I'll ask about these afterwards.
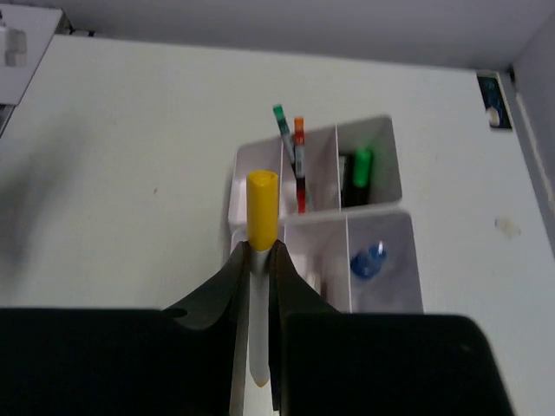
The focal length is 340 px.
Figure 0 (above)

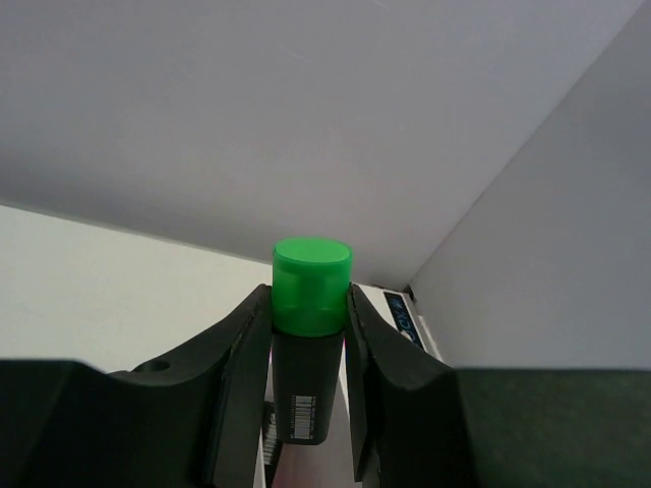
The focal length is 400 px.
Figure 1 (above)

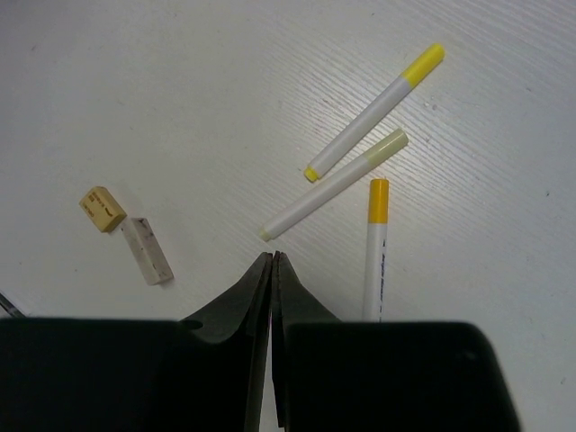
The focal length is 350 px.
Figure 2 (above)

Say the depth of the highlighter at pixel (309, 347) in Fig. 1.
About 13.4 cm.
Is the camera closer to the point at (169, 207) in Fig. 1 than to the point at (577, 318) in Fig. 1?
No.
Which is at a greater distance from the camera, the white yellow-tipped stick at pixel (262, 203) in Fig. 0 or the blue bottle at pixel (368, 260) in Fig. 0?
The blue bottle.
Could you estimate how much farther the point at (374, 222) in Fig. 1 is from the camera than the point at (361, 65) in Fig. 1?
About 14.7 cm.
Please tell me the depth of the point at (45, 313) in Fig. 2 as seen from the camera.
About 31.0 cm.
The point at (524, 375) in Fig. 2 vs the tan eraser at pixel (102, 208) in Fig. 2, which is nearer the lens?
The point at (524, 375) in Fig. 2.
